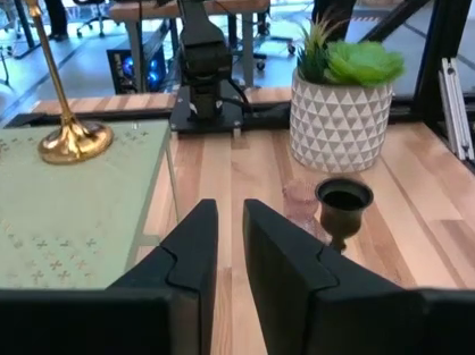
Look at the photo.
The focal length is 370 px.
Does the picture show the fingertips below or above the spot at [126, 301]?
The fingertips appear above the spot at [126, 301] in the picture.
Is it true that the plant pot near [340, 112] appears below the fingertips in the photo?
No.
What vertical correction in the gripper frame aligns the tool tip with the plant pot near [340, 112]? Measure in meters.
For the arm to point straight at the plant pot near [340, 112], its up/down shift in the tool frame is 0.053 m down.
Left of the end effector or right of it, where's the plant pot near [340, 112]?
For alignment with the plant pot near [340, 112], the direction of travel is right.
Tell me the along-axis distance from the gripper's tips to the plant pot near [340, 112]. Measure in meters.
The plant pot near [340, 112] lies ahead of the gripper tips, along the gripper axis, by 0.361 m.
